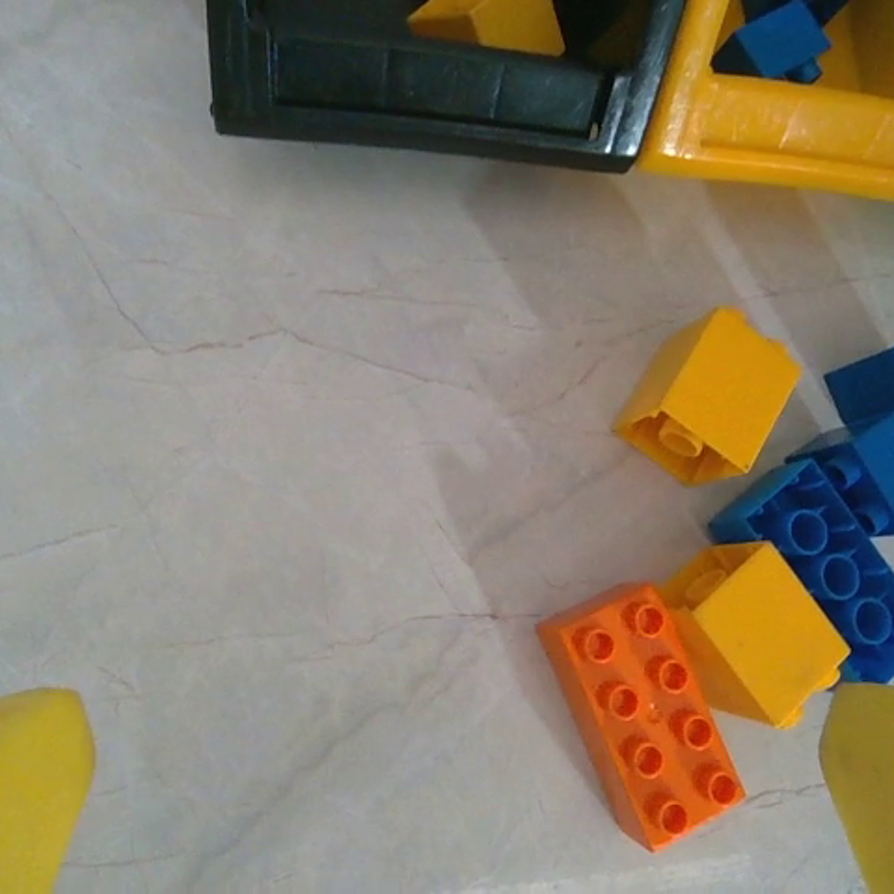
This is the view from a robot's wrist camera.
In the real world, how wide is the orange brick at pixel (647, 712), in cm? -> I'd say 3.4 cm.
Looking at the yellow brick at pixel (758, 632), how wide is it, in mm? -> About 50 mm across.
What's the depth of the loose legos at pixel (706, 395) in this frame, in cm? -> Looks like 20.4 cm.
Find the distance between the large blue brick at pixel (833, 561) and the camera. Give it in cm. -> The large blue brick at pixel (833, 561) sits about 21.7 cm away.
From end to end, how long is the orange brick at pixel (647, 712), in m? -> Looks like 0.063 m.
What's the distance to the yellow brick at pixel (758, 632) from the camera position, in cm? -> Roughly 19.4 cm.
